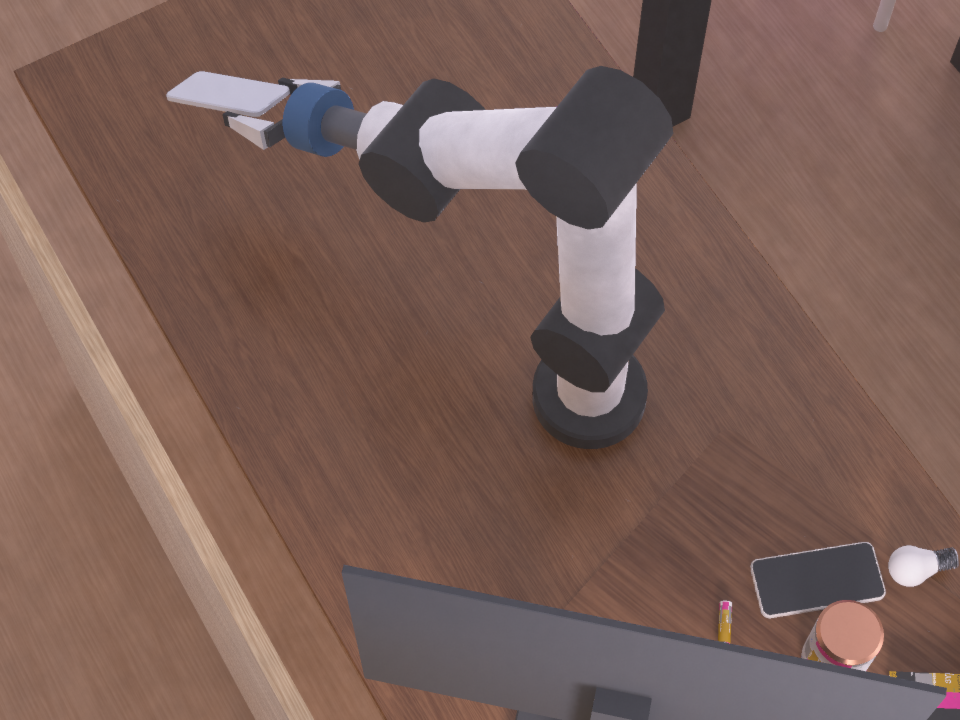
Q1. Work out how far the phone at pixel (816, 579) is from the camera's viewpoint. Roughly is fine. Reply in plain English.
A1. From the viewpoint of this photo, the phone at pixel (816, 579) is 7 feet away.

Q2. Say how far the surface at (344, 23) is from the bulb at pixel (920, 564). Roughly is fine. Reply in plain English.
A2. From the surface at (344, 23) to the bulb at pixel (920, 564) it is 3 feet.

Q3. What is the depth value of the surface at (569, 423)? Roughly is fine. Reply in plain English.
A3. The depth at the surface at (569, 423) is 7 feet.

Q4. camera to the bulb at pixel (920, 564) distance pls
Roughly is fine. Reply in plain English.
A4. Along the camera's viewing axis, the bulb at pixel (920, 564) is 7 feet out.

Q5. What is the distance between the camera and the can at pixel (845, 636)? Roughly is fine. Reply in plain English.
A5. The range from the camera to the can at pixel (845, 636) is 6 feet.

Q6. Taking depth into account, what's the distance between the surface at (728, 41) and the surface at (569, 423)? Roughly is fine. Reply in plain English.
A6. Straight-line distance, the surface at (728, 41) to the surface at (569, 423): 5 feet.

